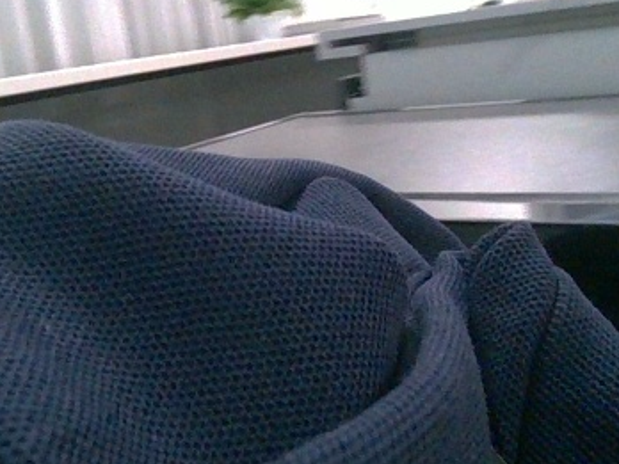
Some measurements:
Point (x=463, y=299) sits 8.9 centimeters from the camera.
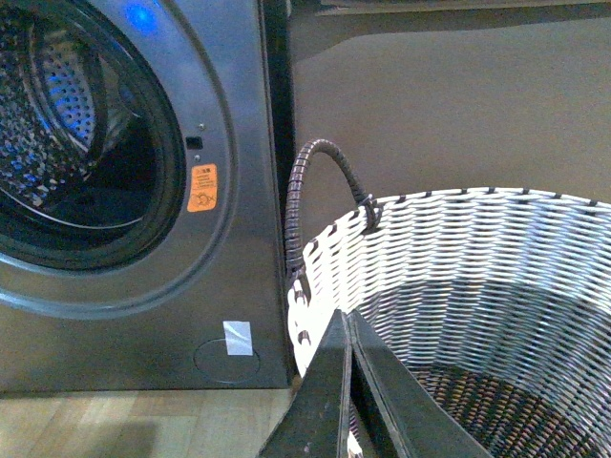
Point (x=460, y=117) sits 42.5 centimeters from the camera.
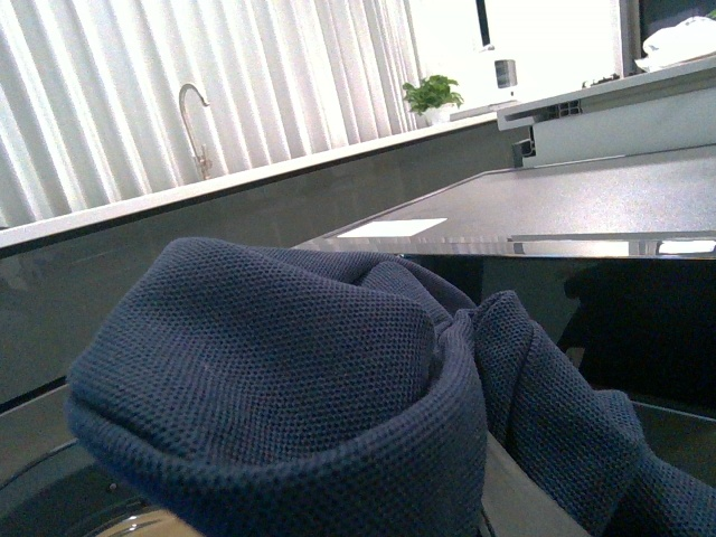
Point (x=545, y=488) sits 7.9 centimeters from the camera.
